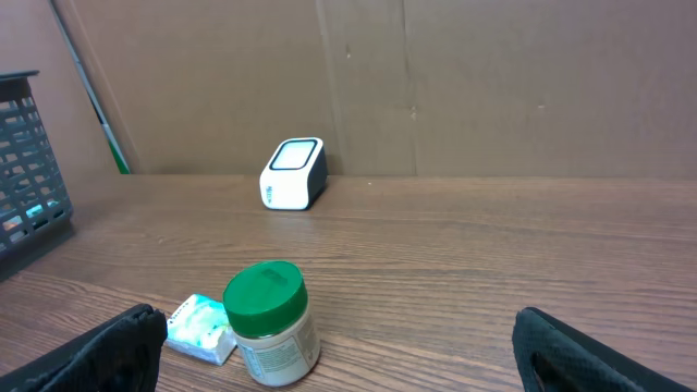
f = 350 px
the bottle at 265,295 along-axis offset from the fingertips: 14.4 centimetres
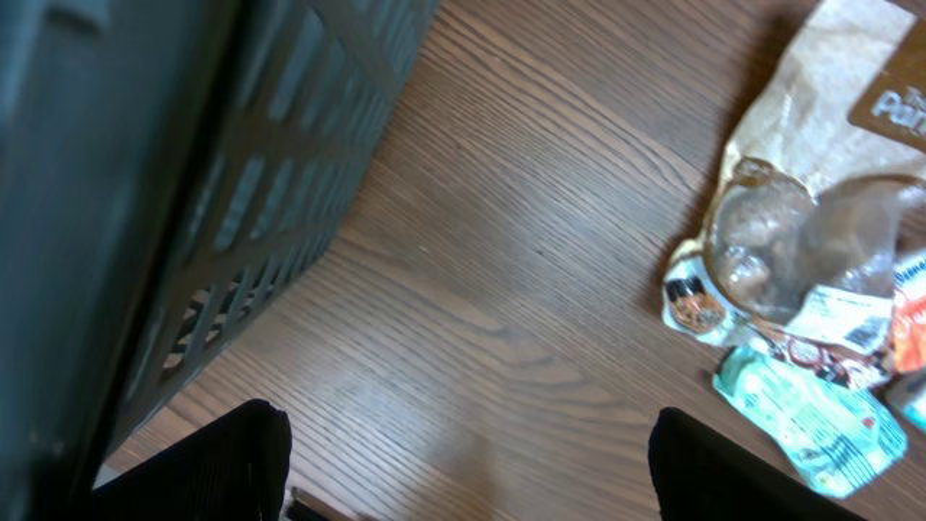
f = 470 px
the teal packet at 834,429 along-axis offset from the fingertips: 15.9 centimetres
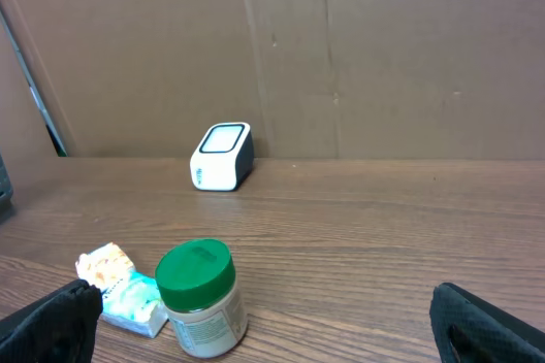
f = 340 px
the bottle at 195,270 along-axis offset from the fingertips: 14.6 centimetres
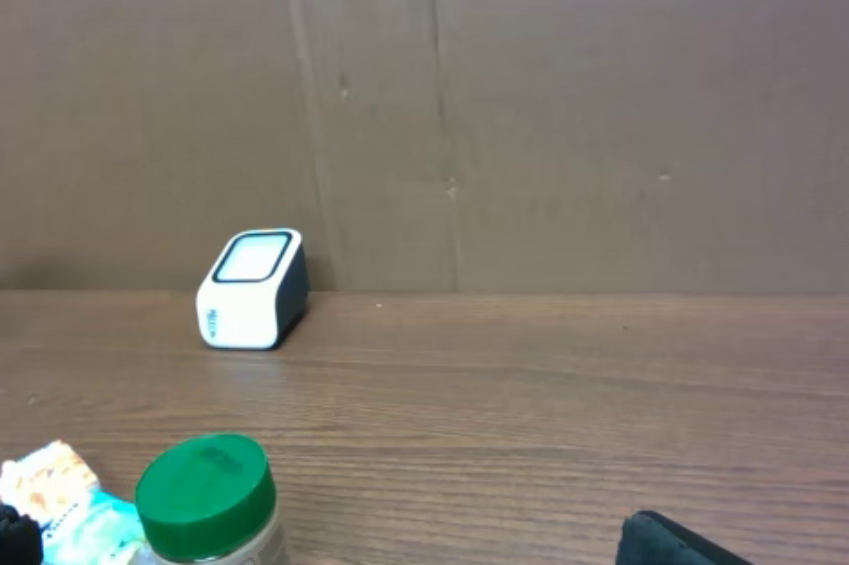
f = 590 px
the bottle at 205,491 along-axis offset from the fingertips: 14.4 centimetres
